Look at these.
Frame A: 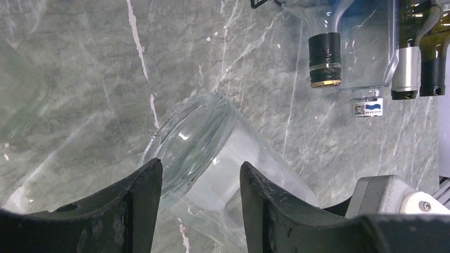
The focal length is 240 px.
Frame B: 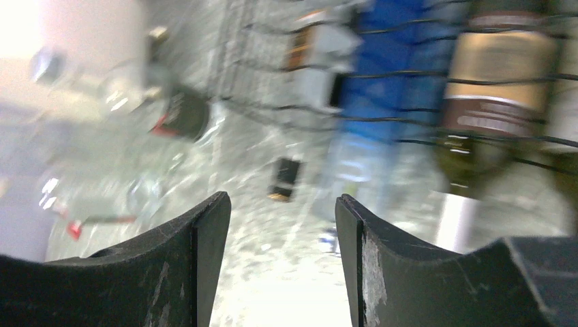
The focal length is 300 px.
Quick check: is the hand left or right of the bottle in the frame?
left
